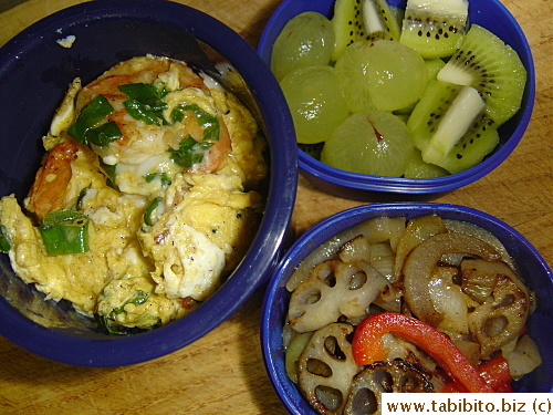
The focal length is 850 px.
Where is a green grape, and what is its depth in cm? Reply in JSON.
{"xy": [369, 144], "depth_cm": 28.5}
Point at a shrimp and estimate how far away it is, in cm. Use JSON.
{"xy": [155, 134], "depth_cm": 25.2}
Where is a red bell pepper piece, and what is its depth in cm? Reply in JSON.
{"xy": [418, 338], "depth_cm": 26.3}
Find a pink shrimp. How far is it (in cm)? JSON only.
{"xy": [52, 179], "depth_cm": 26.6}
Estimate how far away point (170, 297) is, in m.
0.255
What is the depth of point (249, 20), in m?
0.319
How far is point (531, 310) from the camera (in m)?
0.277
